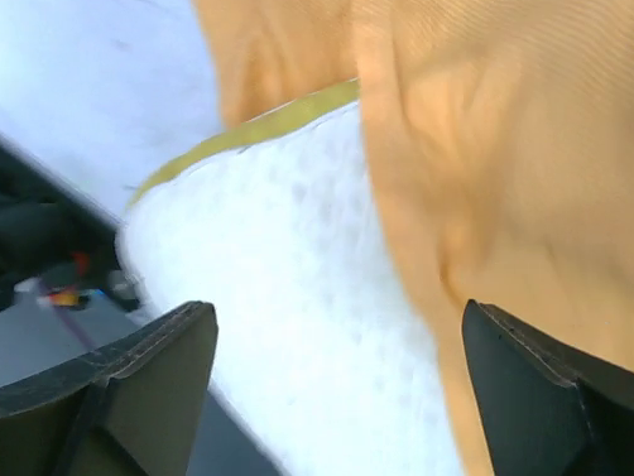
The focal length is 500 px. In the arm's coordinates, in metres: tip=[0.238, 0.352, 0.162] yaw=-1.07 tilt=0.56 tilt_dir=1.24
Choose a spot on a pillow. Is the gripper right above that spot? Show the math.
Pillow: at (278, 294)
Spot straight below the gripper: (407, 205)
Offset right in the image ≈ -0.063 m
Offset up in the image ≈ -0.057 m
Image right, in the arm's axes = (cos(yaw), sin(yaw)) = (cos(-1.07), sin(-1.07)) = (0.480, -0.877)
Image up, in the arm's axes = (-sin(yaw), cos(yaw)) = (0.877, 0.480)
Move = offset right × image right + offset up × image up = -0.063 × (0.480, -0.877) + (-0.057) × (0.877, 0.480) = (-0.080, 0.028) m
Goal = tip + move = (0.238, 0.352) + (-0.080, 0.028) = (0.158, 0.380) m
Distance to move = √((-0.080)² + 0.028²) = 0.085 m
Lined up (within 0.02 m)? 0.085 ≥ 0.02, so no
